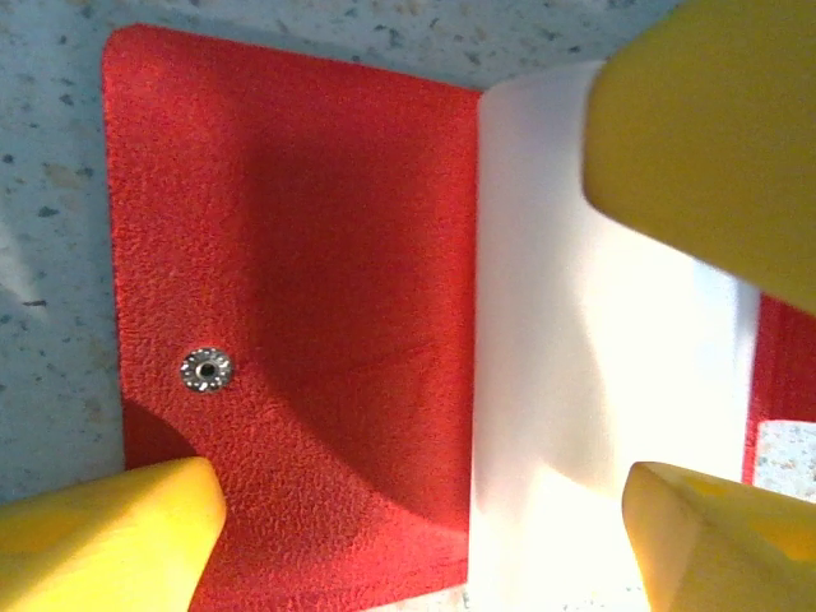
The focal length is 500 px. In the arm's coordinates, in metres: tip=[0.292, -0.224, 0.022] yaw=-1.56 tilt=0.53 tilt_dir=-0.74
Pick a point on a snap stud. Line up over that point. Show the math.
Snap stud: pixel (205, 369)
Going straight down, the gripper lands at: (393, 462)
Offset right in the picture ≈ -0.036 m
Offset up in the picture ≈ 0.023 m
Picture right, in the arm's axes = (cos(yaw), sin(yaw)) = (cos(-1.56), sin(-1.56)) = (0.011, -1.000)
Picture up, in the arm's axes = (-sin(yaw), cos(yaw)) = (1.000, 0.011)
Move = offset right × picture right + offset up × picture up = -0.036 × (0.011, -1.000) + 0.023 × (1.000, 0.011) = (0.023, 0.036) m
Goal = tip + move = (0.292, -0.224) + (0.023, 0.036) = (0.315, -0.188) m
Distance to move = √(0.023² + 0.036²) = 0.043 m
Already lined up (within 0.02 m)? 0.043 ≥ 0.02, so no
